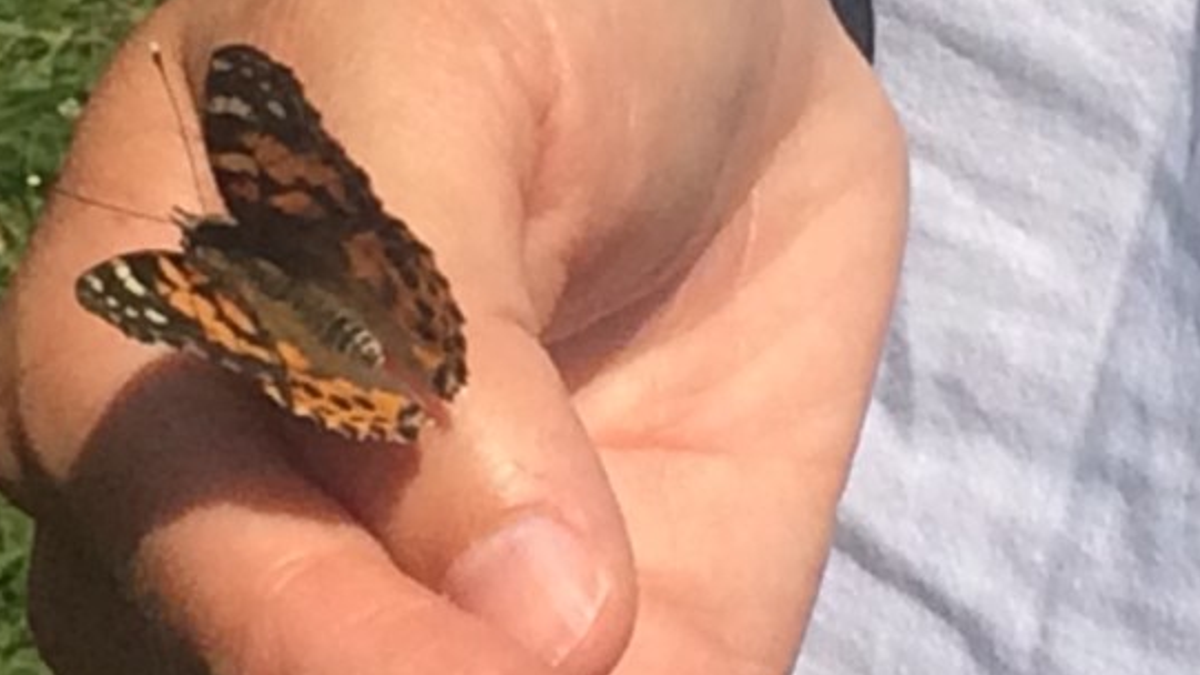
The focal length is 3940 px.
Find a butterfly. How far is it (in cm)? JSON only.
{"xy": [293, 267], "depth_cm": 34.2}
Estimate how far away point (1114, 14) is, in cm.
43.3
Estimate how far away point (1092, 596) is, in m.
0.421
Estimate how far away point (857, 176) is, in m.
0.416
